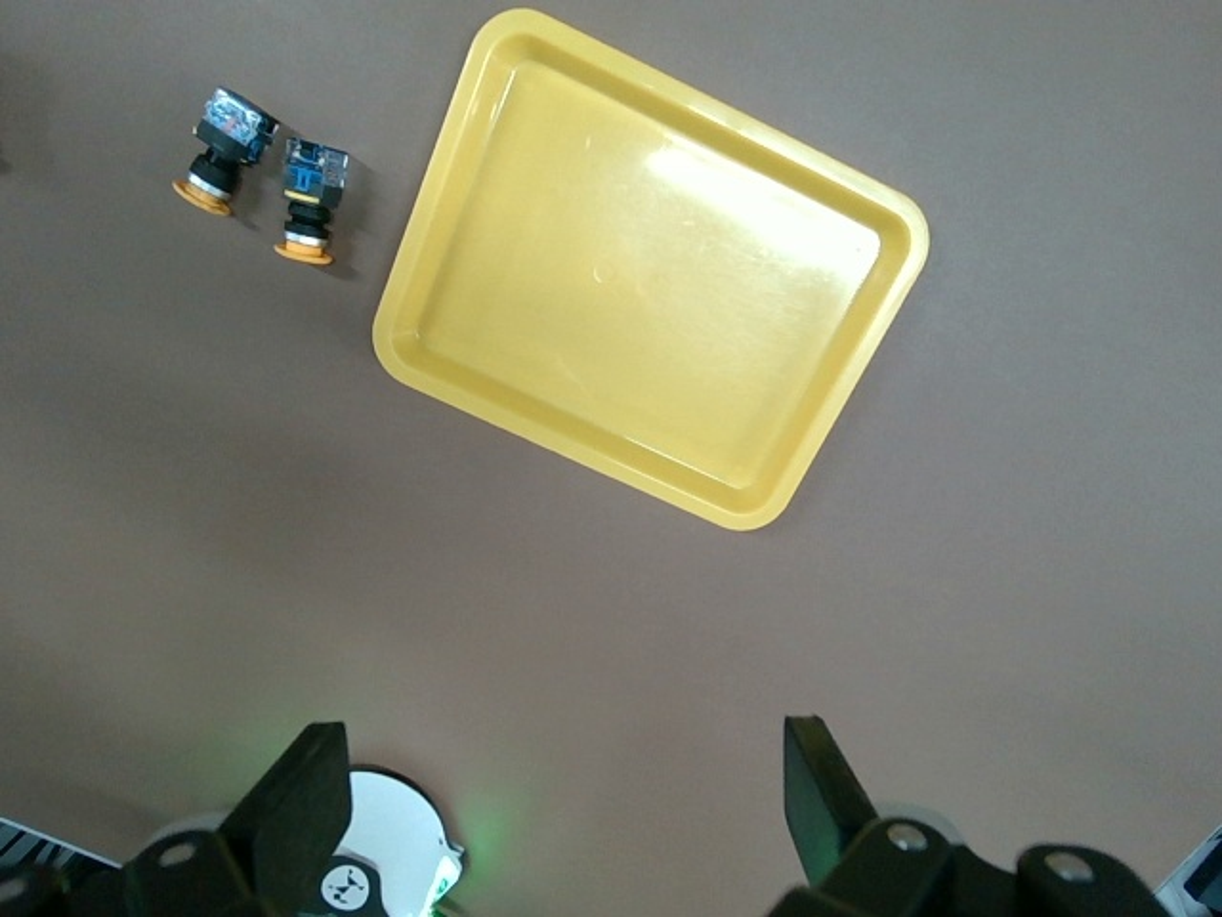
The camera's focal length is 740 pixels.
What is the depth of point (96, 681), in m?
0.672
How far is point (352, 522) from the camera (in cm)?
60.9
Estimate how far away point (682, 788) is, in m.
0.670
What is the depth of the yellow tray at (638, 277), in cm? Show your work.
Physical size ≈ 32.9 cm
Opposite edges: (425, 174), (851, 387)
Apparent size = √((851 - 425)² + (387 - 174)²) = 476 px
Distance = focal length · physical size / apparent size = 740 · 32.9 / 476 = 51.1 cm
